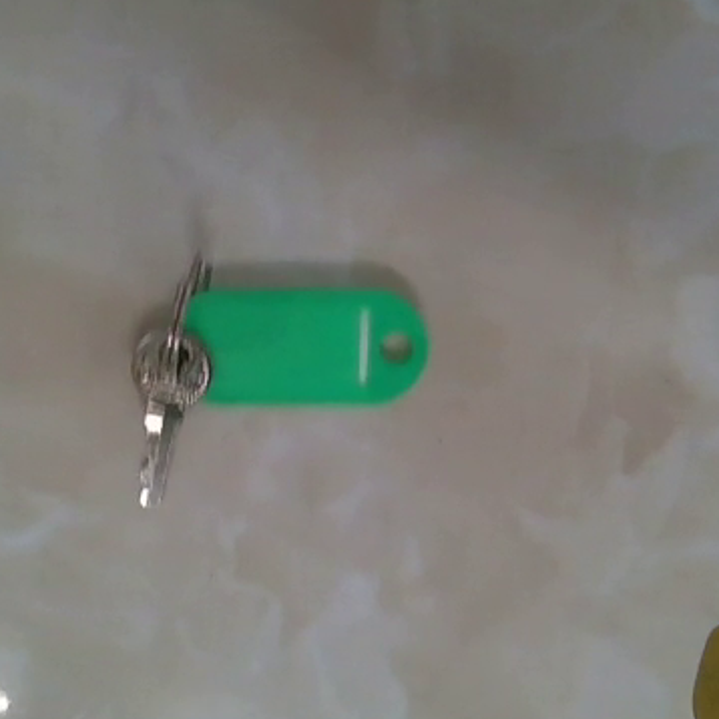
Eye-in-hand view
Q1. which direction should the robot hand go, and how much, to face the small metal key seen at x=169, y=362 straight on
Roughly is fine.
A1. Left by 3 centimetres, then up by 1 centimetre.

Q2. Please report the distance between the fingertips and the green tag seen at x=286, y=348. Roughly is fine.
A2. ~6 centimetres.

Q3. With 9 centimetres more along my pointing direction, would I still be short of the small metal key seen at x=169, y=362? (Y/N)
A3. N.

